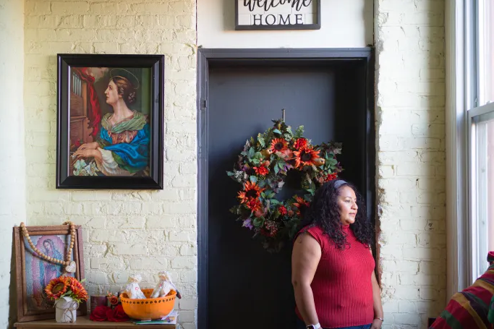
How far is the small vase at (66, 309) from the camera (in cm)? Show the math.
Endpoints: (66, 296), (66, 322)
Real size ≈ 13.9 cm
Apparent size = 322 − 296 = 26 px
Focal length ≈ 540 px
Depth = focal length × real size ÷ apparent size = 540 × 13.9 ÷ 26 = 288.7 cm
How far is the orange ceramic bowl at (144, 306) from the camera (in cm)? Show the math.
Endpoints: (119, 299), (176, 299)
Real size ≈ 29.0 cm
Apparent size = 176 − 119 = 57 px
Depth = focal length × real size ÷ apparent size = 540 × 29.0 ÷ 57 = 274.7 cm
